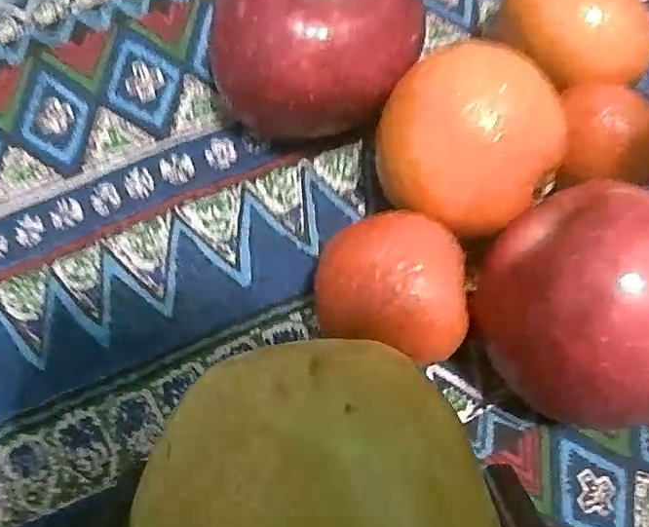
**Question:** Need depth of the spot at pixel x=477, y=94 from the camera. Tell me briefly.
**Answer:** Around 6.4 inches.

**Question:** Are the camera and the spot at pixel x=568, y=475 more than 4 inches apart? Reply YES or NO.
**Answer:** YES

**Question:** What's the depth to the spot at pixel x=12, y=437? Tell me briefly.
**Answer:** Somewhere near 6.1 inches.

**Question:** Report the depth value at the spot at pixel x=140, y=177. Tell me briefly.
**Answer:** About 7.9 inches from the camera.

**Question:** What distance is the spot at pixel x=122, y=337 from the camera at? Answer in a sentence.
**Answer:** I'd say 6.9 inches.

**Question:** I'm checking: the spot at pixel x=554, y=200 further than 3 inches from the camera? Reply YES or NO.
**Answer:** YES

